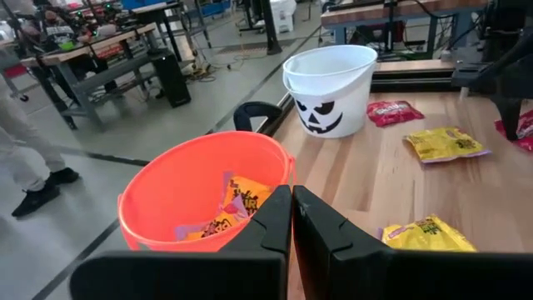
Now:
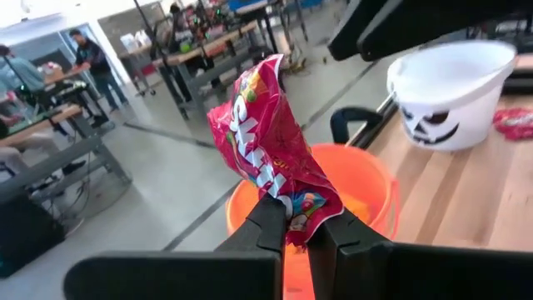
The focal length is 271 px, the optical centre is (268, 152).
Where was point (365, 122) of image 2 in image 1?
[266, 117]
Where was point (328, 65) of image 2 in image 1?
[232, 72]
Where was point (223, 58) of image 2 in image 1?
[118, 61]
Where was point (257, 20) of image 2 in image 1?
[156, 22]
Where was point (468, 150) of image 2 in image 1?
[351, 136]
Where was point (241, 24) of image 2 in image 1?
[138, 25]
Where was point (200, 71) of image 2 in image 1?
[89, 74]
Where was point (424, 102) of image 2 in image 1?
[314, 94]
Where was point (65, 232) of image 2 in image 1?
out of view
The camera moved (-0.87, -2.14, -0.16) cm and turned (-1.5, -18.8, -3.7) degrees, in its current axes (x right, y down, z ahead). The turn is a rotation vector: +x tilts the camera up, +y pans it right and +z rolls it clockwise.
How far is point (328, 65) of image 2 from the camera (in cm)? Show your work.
In image 1: (232, 72)
Lens distortion: small
Without the rotation = (232, 72) rotated by (1.5, 18.8, 3.7) degrees = (328, 64)
Shift in y = 64 - 65 = -1 px, too small to triangulate
Depth ≈ 373.7 cm
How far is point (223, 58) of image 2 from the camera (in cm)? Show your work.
In image 1: (118, 61)
Lens distortion: small
Without the rotation = (118, 61) rotated by (1.5, 18.8, 3.7) degrees = (224, 58)
Shift in x = 224 - 223 = 1 px, too small to triangulate
Depth ≈ 390.9 cm
